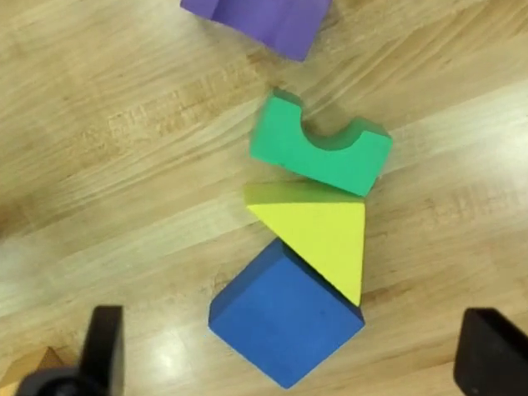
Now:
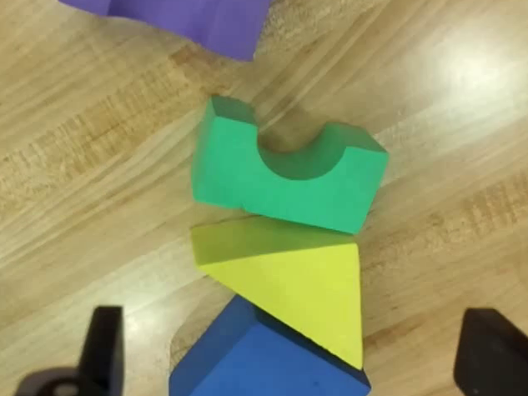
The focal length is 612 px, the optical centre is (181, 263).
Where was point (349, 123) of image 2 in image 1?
[371, 120]
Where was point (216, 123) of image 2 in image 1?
[272, 101]
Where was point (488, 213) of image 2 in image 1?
[470, 204]
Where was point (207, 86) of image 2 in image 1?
[271, 80]
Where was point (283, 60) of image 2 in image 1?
[327, 68]
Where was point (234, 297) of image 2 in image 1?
[268, 244]
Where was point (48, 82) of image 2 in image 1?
[159, 64]
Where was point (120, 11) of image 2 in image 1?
[219, 18]
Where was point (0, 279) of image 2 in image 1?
[97, 206]
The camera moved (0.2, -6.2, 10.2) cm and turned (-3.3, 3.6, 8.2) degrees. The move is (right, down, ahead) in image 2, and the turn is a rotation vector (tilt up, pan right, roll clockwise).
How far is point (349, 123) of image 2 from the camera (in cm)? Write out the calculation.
Match in image 1: (371, 120)
Lens distortion: small
Without the rotation = (371, 120) rotated by (3.3, -3.6, -8.2) degrees = (308, 62)
Parallax in y = 62 − 123 = -61 px
Pixels from centre = 62 − 263 = -201 px
Depth = (focal length × move down − pixels from centre × move ahead) / parallax = (612 × (-6.2) − (-201) × 10.2) / (-61) = (-3794.4 − (-2050.2)) / (-61) = -1744.2 / (-61) = 28.6 cm
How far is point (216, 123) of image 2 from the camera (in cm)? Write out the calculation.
Match in image 1: (272, 101)
Lens distortion: small
Without the rotation = (272, 101) rotated by (3.3, -3.6, -8.2) degrees = (208, 55)
Parallax in y = 55 − 123 = -68 px
Pixels from centre = 55 − 263 = -208 px
Depth = (focal length × move down − pixels from centre × move ahead) / parallax = (612 × (-6.2) − (-208) × 10.2) / (-68) = (-3794.4 − (-2121.6)) / (-68) = -1672.8 / (-68) = 24.6 cm
